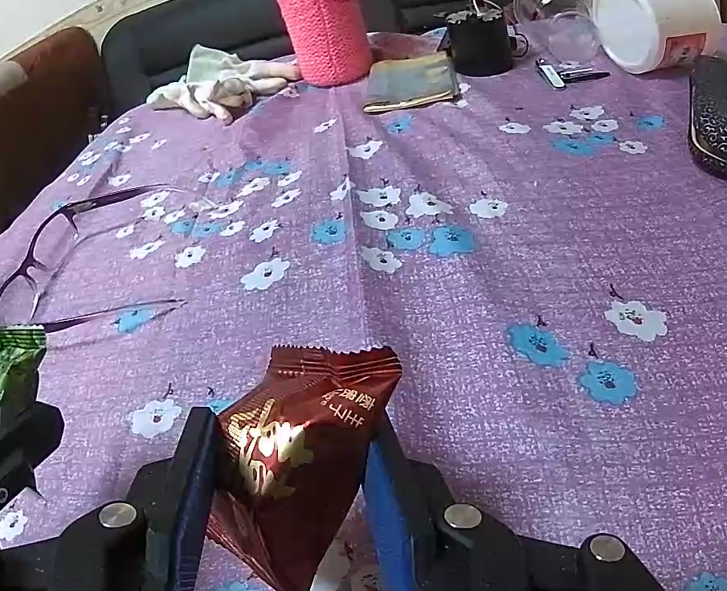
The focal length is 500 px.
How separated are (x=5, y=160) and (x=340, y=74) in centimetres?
123.4

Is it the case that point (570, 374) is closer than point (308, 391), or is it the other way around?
point (308, 391)

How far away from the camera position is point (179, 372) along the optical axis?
0.752ft

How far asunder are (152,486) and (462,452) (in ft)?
0.38

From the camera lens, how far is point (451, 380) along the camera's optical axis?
0.626 ft

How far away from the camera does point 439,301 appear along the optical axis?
0.725 feet

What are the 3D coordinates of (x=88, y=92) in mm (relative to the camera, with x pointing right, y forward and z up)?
(-936, 1425, 723)

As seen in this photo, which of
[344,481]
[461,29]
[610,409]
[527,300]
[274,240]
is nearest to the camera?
[344,481]

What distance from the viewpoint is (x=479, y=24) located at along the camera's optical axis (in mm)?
389

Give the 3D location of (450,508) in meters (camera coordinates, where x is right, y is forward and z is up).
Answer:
(0.017, 0.084, -0.039)

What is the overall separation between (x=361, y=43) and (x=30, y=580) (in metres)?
0.51

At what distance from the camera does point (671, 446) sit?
147mm

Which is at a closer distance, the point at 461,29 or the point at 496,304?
the point at 496,304

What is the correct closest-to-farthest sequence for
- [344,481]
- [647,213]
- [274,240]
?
1. [344,481]
2. [647,213]
3. [274,240]

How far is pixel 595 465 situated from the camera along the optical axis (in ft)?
0.49

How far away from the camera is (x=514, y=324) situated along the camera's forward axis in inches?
7.91

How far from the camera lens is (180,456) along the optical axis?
92 millimetres

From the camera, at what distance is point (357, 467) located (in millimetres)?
109

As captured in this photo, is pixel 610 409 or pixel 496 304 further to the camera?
pixel 496 304

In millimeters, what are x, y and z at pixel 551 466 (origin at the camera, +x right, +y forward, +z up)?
(67, 155, -58)

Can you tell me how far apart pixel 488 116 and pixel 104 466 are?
338 millimetres

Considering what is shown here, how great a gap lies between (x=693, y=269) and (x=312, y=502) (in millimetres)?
203

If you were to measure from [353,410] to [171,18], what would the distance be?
163.3 centimetres
